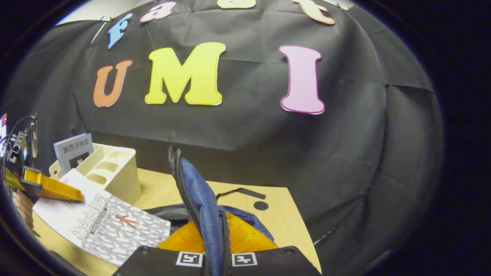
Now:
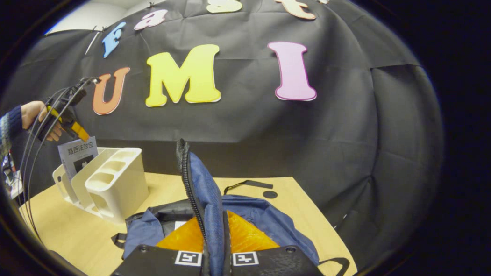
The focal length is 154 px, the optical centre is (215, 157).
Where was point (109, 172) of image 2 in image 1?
[103, 172]
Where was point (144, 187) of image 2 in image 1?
[136, 189]
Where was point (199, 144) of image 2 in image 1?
[195, 148]
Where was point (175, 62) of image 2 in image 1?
[177, 59]
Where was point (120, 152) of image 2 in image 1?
[115, 151]
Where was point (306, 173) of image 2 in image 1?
[301, 186]
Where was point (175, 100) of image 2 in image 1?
[174, 100]
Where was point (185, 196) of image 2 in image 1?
[180, 201]
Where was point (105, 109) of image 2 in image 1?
[104, 102]
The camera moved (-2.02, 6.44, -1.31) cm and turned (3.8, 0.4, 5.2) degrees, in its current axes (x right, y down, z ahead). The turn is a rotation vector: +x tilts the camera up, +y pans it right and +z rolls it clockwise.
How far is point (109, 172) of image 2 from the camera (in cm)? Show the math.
Same point in image 1: (103, 172)
Lens distortion: too large to triangulate
Depth by eye ≈ 37.3 cm
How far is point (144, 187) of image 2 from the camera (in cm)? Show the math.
Same point in image 1: (136, 189)
Lens distortion: too large to triangulate
Depth by eye ≈ 47.2 cm
